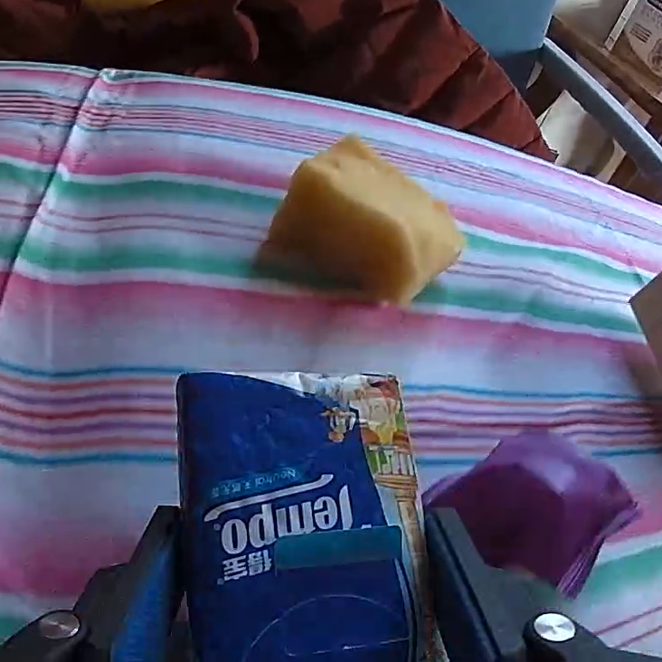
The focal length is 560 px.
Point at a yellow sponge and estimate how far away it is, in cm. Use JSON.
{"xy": [362, 218], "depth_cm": 19.9}
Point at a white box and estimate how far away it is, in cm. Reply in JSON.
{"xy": [661, 19], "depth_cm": 78.9}
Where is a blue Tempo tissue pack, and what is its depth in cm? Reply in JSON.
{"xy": [298, 535], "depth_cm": 9.8}
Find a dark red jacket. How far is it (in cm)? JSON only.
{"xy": [316, 19], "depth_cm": 42.2}
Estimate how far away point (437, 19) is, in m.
0.424
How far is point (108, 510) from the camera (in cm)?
13.8
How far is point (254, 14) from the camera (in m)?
0.418
